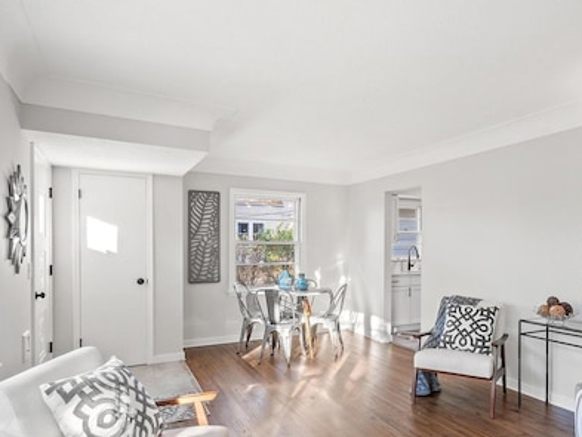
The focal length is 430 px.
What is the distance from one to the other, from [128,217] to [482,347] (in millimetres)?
4008

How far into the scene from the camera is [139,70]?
3.15 m

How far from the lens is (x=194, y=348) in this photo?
5.73m

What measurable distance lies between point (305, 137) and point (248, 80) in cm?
164

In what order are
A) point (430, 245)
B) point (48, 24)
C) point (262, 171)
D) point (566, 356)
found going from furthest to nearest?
point (262, 171), point (430, 245), point (566, 356), point (48, 24)

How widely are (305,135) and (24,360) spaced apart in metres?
3.18

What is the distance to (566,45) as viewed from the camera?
2408 mm

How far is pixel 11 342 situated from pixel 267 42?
2.46m

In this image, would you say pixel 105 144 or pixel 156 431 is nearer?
pixel 156 431

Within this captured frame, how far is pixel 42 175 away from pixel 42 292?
111 cm

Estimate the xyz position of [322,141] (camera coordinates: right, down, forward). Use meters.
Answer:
(0.38, -0.88, 4.95)

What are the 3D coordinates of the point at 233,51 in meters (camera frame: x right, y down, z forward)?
(-0.34, -1.03, 2.74)

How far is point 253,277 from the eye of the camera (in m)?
6.33

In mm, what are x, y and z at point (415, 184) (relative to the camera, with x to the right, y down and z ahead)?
(1603, -431, 5306)

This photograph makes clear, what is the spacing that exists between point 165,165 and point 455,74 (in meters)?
3.08

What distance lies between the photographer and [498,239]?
4058mm

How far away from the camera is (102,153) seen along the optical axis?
426 centimetres

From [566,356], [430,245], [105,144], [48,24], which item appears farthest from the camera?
[430,245]

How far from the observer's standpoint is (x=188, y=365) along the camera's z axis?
4989mm

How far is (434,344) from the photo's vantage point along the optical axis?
12.5 ft

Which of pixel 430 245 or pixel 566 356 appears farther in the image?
pixel 430 245

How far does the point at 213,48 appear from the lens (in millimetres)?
2718

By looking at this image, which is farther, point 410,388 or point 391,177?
point 391,177
